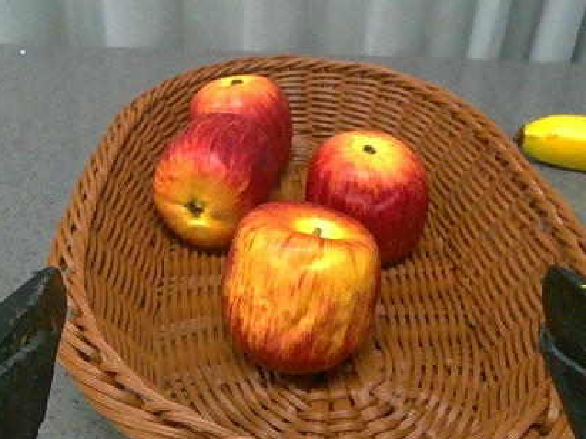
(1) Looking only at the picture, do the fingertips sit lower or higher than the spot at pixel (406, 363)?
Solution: Higher.
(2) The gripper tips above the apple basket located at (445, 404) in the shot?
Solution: Yes.
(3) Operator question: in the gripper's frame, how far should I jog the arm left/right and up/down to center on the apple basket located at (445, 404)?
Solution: Right: 76mm / down: 140mm.
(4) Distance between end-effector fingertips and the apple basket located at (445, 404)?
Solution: 177mm.
